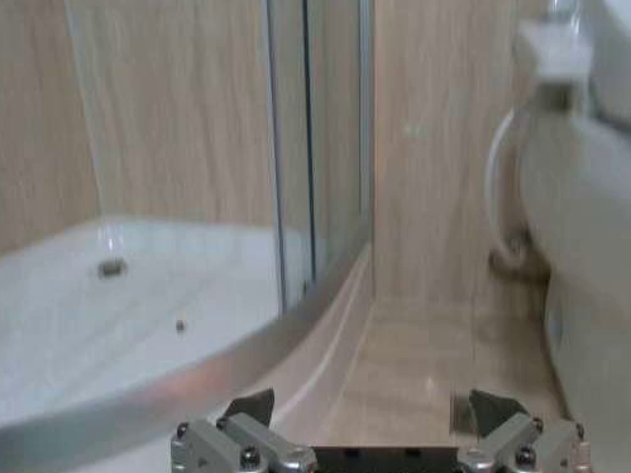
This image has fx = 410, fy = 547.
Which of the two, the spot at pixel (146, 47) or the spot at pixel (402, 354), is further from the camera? the spot at pixel (146, 47)
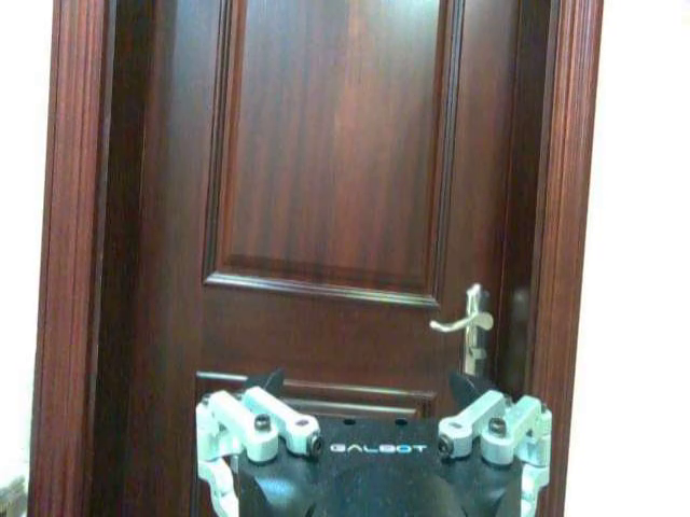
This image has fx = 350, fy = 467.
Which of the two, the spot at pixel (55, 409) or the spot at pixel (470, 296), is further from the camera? the spot at pixel (470, 296)
